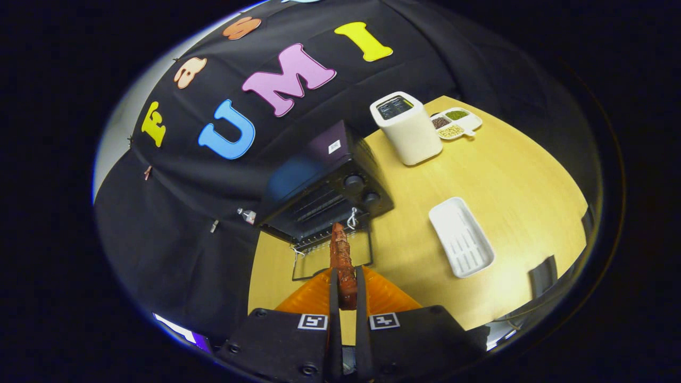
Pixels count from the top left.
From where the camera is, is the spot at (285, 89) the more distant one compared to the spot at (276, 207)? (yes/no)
yes
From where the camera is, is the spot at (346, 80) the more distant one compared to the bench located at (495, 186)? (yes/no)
yes
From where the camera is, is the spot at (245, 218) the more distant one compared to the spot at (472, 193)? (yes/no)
yes
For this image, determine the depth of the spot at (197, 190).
77.7cm
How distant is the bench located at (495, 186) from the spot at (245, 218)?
88.8cm
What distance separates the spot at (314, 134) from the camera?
76.4cm
